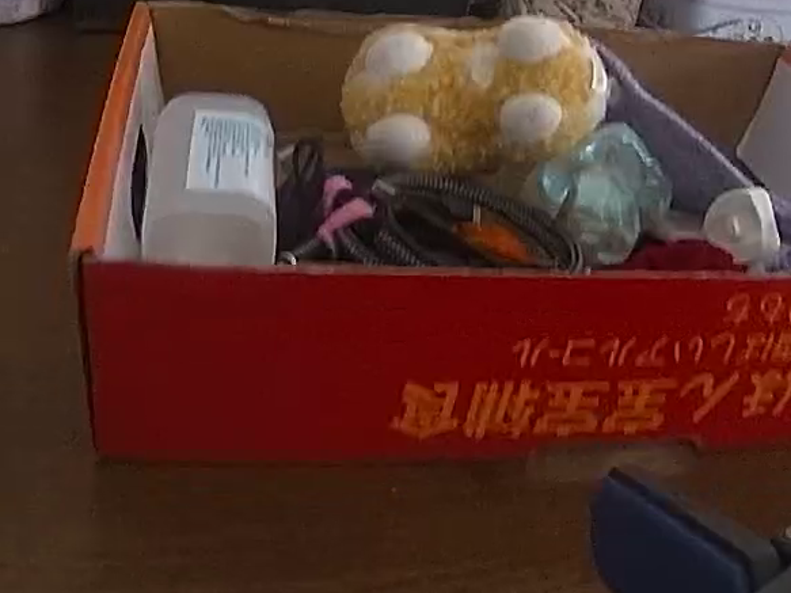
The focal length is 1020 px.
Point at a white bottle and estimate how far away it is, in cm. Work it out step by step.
Position in the image: (215, 178)
Endpoints: (147, 180), (274, 180)
Apparent size = 274 − 147 = 127 px
Actual size ≈ 4.0 cm
Distance = focal length × actual size ÷ apparent size = 1020 × 4.0 ÷ 127 = 32.1 cm
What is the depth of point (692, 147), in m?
0.363
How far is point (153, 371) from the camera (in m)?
0.272
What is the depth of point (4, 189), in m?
0.444
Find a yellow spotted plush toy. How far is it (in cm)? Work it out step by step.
Position in the image: (467, 94)
Endpoints: (340, 102), (606, 90)
Apparent size = √((606 − 340)² + (102 − 90)²) = 266 px
Actual size ≈ 10.1 cm
Distance = focal length × actual size ÷ apparent size = 1020 × 10.1 ÷ 266 = 38.7 cm
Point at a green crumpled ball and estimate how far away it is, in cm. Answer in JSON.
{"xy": [601, 189], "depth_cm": 36.8}
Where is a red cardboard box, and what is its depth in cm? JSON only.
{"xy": [546, 373], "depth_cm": 27.8}
